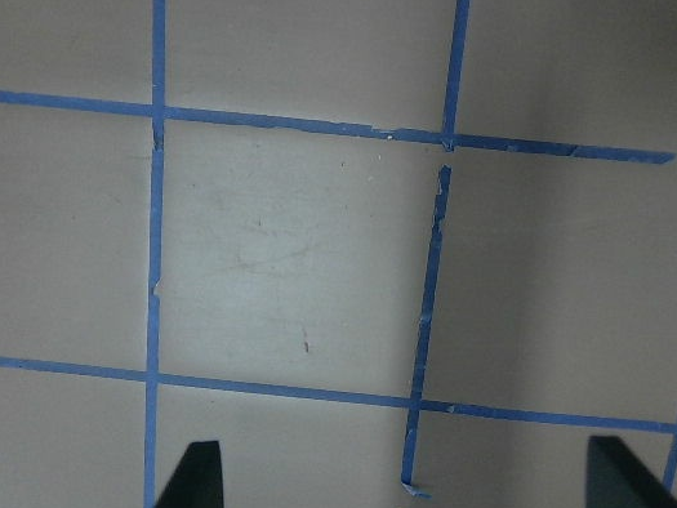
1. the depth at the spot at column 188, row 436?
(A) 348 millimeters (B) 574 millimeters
B
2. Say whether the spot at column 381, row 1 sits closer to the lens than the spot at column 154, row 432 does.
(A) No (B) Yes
B
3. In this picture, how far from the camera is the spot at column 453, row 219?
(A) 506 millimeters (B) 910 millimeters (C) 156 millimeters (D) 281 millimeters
A
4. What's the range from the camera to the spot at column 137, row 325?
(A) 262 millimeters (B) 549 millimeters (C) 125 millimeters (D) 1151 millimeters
B
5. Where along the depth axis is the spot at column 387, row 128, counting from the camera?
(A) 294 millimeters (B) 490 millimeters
B
